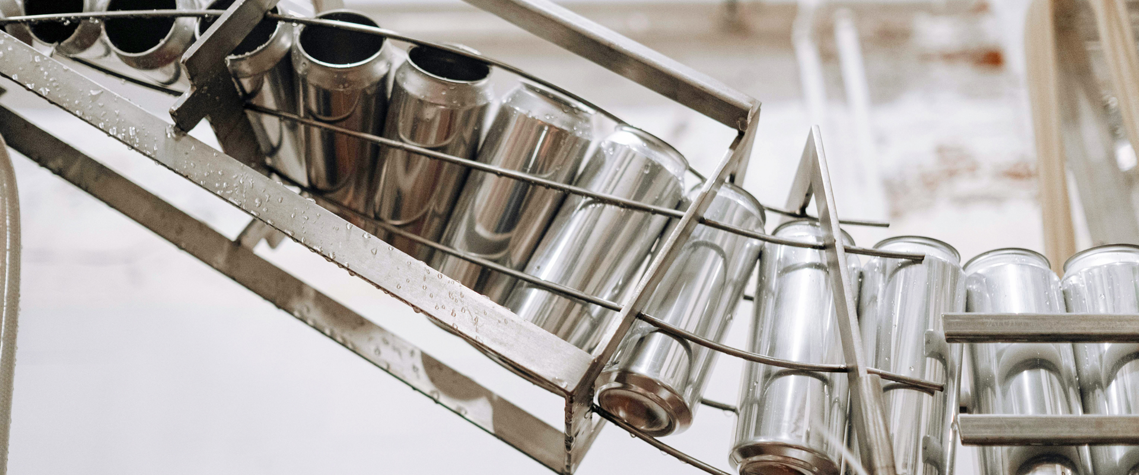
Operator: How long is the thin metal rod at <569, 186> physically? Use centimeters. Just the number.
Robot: 41.6
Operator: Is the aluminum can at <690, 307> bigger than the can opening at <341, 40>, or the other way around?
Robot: aluminum can
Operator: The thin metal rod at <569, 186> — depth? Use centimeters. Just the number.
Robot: 68.1
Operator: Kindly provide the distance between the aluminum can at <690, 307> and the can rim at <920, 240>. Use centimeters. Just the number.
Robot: 16.1
